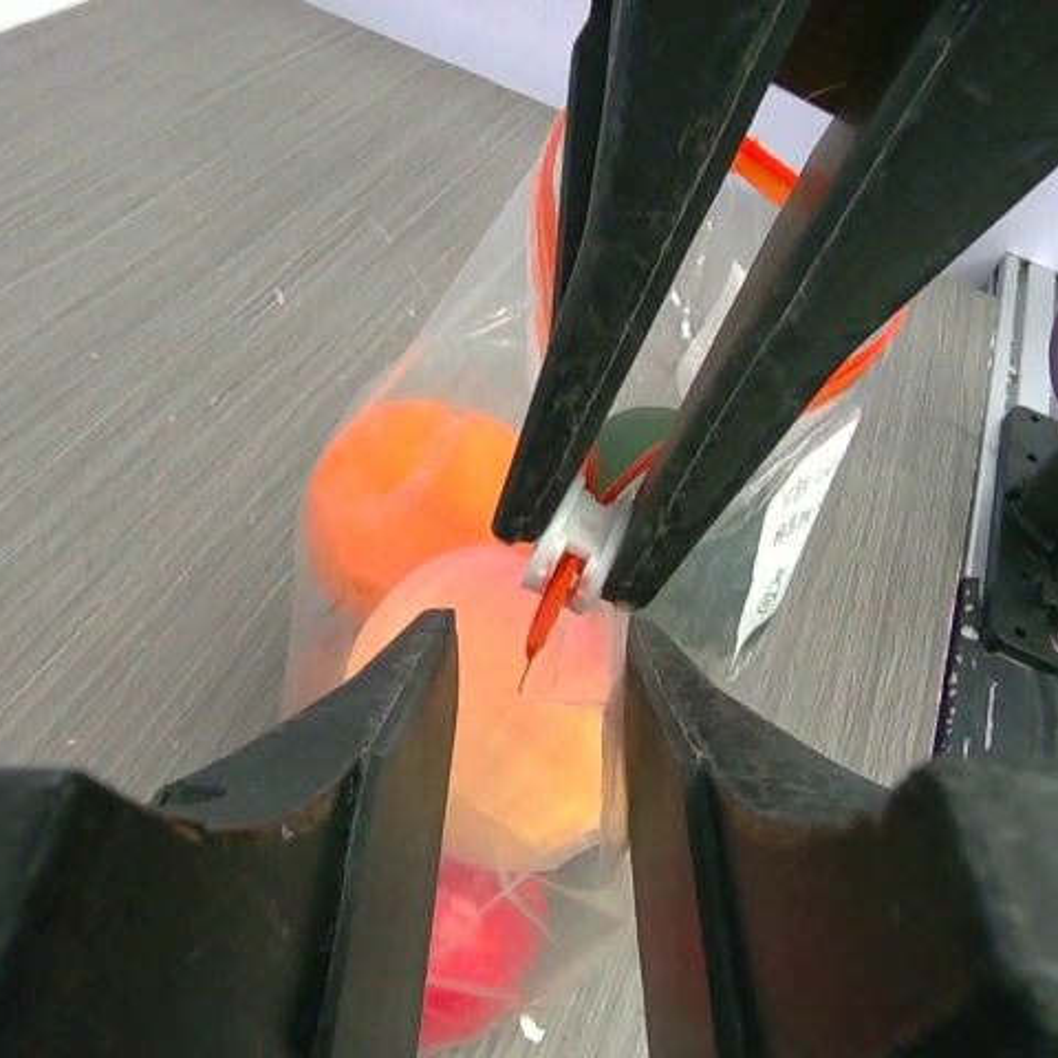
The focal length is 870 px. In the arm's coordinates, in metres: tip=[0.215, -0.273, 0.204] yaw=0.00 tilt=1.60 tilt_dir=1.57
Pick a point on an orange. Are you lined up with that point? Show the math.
Orange: at (406, 483)
Spot straight below the gripper: (440, 946)
Offset right in the picture ≈ -0.028 m
Offset up in the picture ≈ 0.094 m
Picture right, in the arm's axes = (cos(yaw), sin(yaw)) = (cos(0.00), sin(0.00)) = (1.000, 0.000)
Picture up, in the arm's axes = (-sin(yaw), cos(yaw)) = (0.000, 1.000)
Move = offset right × picture right + offset up × picture up = -0.028 × (1.000, 0.000) + 0.094 × (0.000, 1.000) = (-0.028, 0.094) m
Goal = tip + move = (0.215, -0.273) + (-0.028, 0.094) = (0.187, -0.179) m
Distance to move = √((-0.028)² + 0.094²) = 0.098 m
Lined up (within 0.02 m)? 0.098 ≥ 0.02, so no
